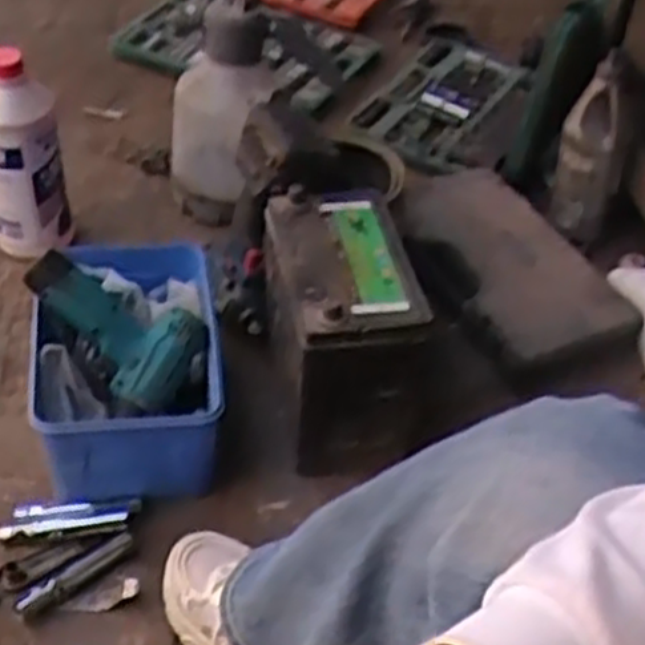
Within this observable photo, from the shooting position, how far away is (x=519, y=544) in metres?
0.45

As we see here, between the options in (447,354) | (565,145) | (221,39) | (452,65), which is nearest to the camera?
(221,39)

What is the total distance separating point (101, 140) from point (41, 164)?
25.4 centimetres

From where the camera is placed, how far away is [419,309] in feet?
3.08

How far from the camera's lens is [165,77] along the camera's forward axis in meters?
1.34

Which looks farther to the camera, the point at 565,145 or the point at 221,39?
the point at 565,145

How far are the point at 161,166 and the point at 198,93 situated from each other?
0.641 ft

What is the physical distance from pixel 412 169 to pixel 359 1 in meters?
0.27

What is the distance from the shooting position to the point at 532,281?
122.7cm

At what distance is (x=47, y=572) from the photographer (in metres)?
0.90

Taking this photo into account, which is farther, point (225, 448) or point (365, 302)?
point (225, 448)

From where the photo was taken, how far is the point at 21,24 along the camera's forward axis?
1.35 meters

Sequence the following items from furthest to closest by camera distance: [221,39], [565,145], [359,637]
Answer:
1. [565,145]
2. [221,39]
3. [359,637]

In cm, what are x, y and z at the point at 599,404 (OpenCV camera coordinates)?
(13.6, 4.1, 49.8)

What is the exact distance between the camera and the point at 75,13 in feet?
4.44

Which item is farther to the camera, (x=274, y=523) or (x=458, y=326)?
(x=458, y=326)

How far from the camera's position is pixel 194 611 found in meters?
0.86

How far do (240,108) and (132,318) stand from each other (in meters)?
0.26

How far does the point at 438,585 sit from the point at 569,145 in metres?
0.94

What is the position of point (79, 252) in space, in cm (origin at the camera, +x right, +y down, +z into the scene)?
(-23.5, -6.8, 97.5)

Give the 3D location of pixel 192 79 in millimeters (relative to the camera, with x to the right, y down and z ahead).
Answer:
(-135, -251, 1055)

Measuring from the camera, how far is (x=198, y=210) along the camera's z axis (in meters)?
1.22

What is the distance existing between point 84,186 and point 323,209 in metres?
0.37
